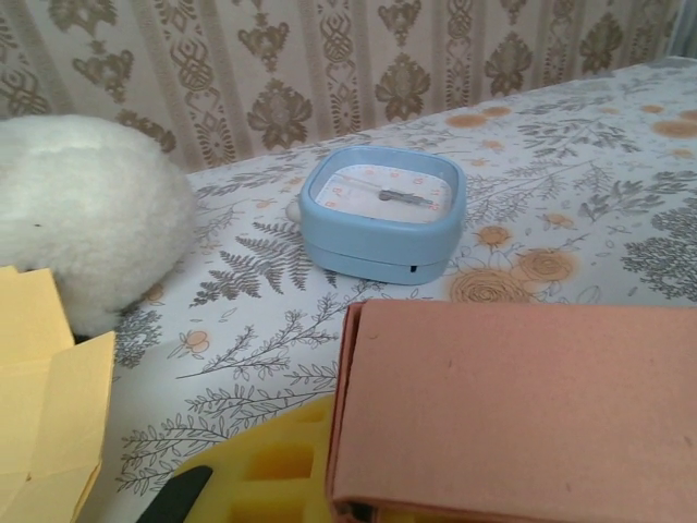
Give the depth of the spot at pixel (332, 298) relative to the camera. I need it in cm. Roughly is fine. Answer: approx. 23 cm
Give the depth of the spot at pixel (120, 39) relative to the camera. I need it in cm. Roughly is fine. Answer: approx. 36 cm
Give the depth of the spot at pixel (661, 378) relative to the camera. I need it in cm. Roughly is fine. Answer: approx. 6 cm
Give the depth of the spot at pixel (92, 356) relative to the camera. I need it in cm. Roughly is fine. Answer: approx. 15 cm
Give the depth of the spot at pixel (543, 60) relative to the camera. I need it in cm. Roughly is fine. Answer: approx. 52 cm
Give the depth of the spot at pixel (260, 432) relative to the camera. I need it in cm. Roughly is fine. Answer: approx. 7 cm
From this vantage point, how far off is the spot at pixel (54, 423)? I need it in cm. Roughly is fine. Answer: approx. 15 cm
